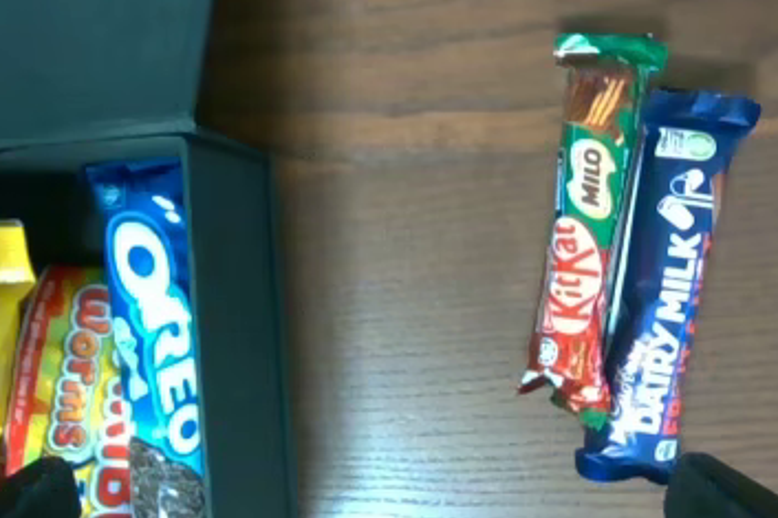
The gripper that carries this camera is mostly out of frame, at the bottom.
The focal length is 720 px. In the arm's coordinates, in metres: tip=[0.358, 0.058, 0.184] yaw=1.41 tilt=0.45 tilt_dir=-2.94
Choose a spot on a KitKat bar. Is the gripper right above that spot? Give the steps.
KitKat bar: pixel (611, 62)
Going straight down, the gripper lands at: (447, 334)
Gap right in the picture ≈ 0.059 m
Gap up in the picture ≈ 0.101 m
Picture right, in the arm's axes = (cos(yaw), sin(yaw)) = (cos(1.41), sin(1.41)) = (0.160, 0.987)
Picture up, in the arm's axes = (-sin(yaw), cos(yaw)) = (-0.987, 0.160)
Move = gap right × picture right + gap up × picture up = 0.059 × (0.160, 0.987) + 0.101 × (-0.987, 0.160) = (-0.090, 0.074) m
New position = tip + move = (0.358, 0.058) + (-0.090, 0.074) = (0.268, 0.132) m
Length of the move = √((-0.090)² + 0.074²) = 0.117 m
Lined up (within 0.02 m)? 0.117 ≥ 0.02, so no
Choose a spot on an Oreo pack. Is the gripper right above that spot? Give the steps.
Oreo pack: pixel (135, 186)
Going straight down, the gripper lands at: (447, 334)
Gap right in the picture ≈ -0.114 m
Gap up in the picture ≈ 0.057 m
Picture right, in the arm's axes = (cos(yaw), sin(yaw)) = (cos(1.41), sin(1.41)) = (0.160, 0.987)
Picture up, in the arm's axes = (-sin(yaw), cos(yaw)) = (-0.987, 0.160)
Move = gap right × picture right + gap up × picture up = -0.114 × (0.160, 0.987) + 0.057 × (-0.987, 0.160) = (-0.074, -0.103) m
New position = tip + move = (0.358, 0.058) + (-0.074, -0.103) = (0.284, -0.045) m
Length of the move = √((-0.074)² + (-0.103)²) = 0.127 m
Lined up (within 0.02 m)? 0.127 ≥ 0.02, so no
